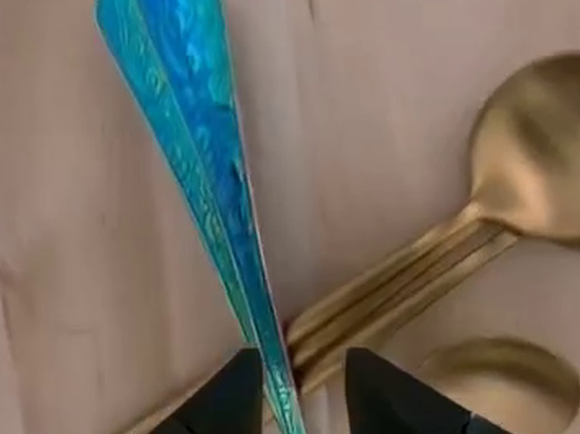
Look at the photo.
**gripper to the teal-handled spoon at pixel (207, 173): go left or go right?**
Left.

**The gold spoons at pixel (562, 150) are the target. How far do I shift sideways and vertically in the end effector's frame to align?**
Right 5.5 centimetres, then up 4.1 centimetres.

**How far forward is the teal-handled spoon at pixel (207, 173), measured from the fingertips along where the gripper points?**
2.5 centimetres.

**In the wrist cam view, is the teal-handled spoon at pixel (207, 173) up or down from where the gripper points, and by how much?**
Up 3.5 centimetres.

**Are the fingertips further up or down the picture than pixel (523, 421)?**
Up.

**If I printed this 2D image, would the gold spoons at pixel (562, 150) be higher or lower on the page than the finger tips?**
Higher.

